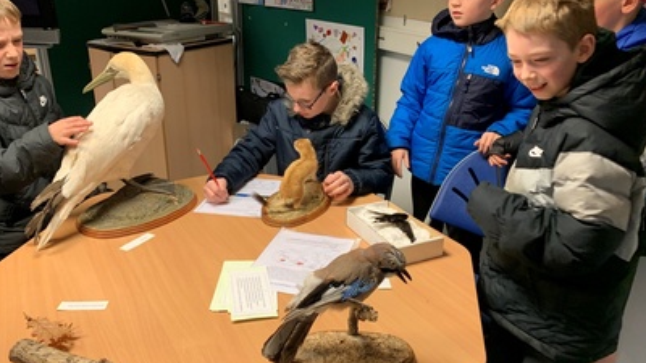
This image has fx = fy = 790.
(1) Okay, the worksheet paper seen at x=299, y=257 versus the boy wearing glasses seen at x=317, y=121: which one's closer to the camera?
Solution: the worksheet paper
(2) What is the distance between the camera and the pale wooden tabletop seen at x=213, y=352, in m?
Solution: ~1.586 meters
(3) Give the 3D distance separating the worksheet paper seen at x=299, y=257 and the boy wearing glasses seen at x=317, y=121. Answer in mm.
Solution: ~535 millimeters
